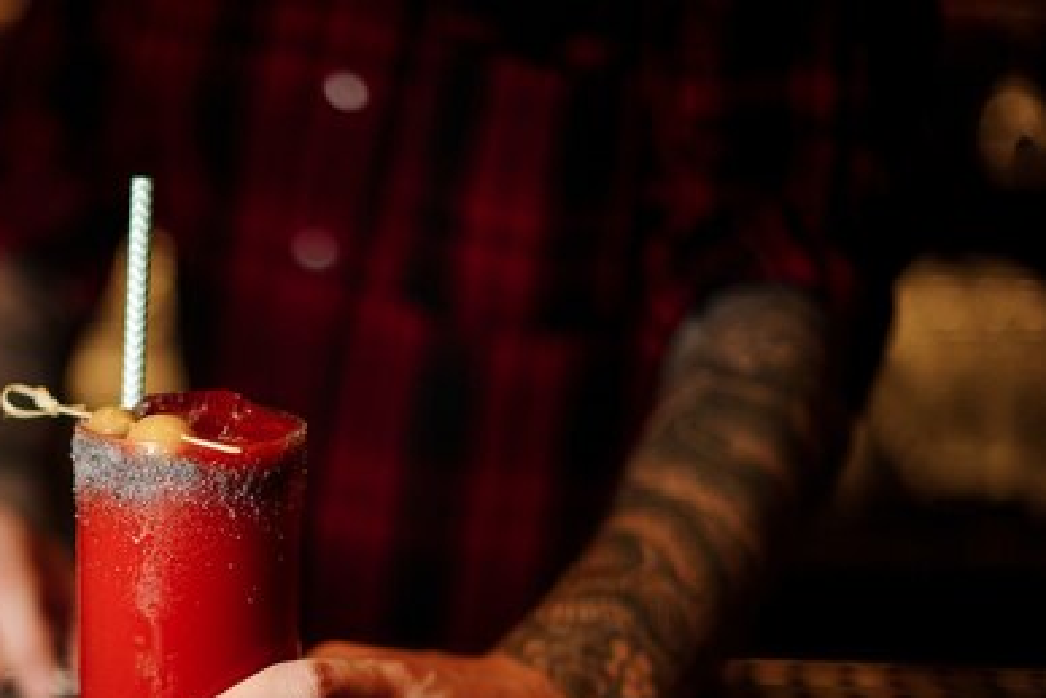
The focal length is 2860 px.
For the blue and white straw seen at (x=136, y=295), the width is 0.2 inches.
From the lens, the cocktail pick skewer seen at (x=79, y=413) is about 33.4 inches away.
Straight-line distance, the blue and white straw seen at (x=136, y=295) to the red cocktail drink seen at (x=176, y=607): 3.7 inches.
